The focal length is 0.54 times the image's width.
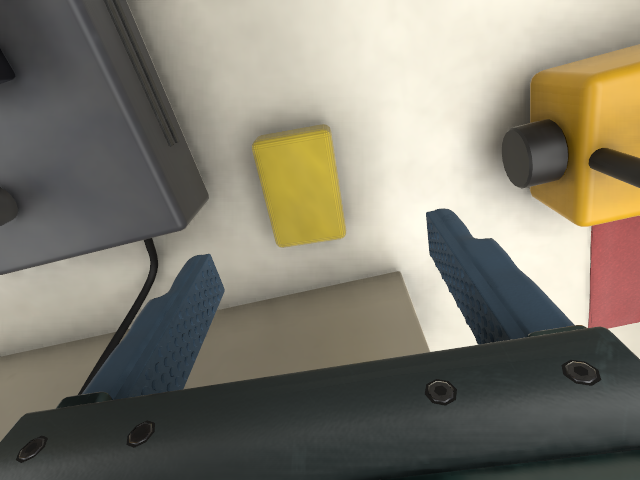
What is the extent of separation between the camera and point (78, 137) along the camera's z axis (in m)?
0.211

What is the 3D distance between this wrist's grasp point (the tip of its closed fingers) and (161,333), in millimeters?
69

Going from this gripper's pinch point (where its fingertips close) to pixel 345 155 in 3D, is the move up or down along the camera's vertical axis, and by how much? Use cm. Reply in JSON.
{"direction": "up", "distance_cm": 7.4}

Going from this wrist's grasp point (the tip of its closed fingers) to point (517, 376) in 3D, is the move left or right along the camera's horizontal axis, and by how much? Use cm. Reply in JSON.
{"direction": "right", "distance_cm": 3.1}

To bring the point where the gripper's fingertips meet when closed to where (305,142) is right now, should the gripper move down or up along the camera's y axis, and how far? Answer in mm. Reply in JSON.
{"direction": "up", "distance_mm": 75}

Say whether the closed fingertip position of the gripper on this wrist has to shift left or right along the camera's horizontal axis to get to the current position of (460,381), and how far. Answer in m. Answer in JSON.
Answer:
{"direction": "right", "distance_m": 0.022}

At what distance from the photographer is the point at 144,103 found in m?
0.222

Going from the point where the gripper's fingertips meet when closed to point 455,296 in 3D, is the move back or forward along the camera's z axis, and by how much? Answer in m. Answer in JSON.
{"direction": "back", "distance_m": 0.032}

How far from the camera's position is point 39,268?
0.341 metres

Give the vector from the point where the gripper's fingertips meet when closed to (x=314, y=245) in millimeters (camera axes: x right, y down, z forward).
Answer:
(-5, -1, 175)

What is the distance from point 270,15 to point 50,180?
180 mm

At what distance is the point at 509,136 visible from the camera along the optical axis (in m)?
0.255

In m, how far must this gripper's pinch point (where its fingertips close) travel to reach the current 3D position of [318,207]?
0.129

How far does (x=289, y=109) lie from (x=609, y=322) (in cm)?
37.8

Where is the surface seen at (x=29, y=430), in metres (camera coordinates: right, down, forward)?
(-0.054, 0.036, 0.067)

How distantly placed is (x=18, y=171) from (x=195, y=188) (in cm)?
10.4

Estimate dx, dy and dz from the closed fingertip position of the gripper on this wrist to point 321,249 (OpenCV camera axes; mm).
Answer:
(2, 3, 177)

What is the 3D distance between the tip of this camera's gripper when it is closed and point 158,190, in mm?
131

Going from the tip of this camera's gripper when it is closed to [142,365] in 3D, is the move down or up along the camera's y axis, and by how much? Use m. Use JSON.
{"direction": "down", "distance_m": 0.029}

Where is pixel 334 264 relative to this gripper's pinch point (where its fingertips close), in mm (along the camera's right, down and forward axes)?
(14, 18, 184)
